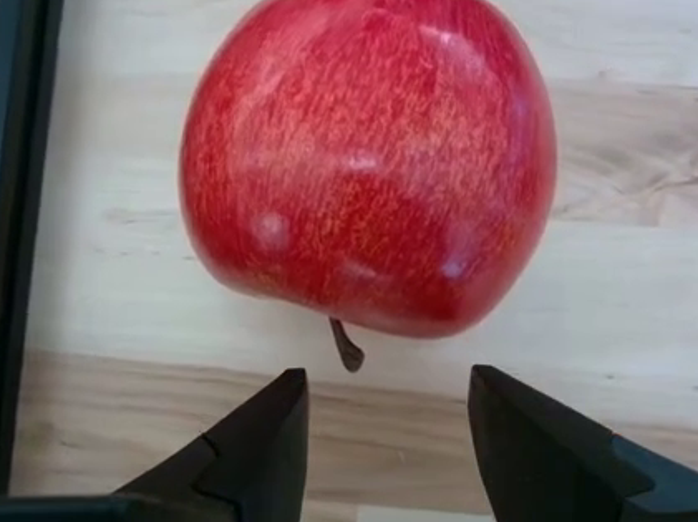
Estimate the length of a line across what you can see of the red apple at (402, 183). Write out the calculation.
Physical size ~ 7.3 cm
Endpoints: (179, 183), (554, 183)
Size in pixels = 554 - 179 = 375 px
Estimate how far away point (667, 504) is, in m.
0.06
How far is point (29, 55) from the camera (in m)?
0.16
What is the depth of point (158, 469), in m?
0.07
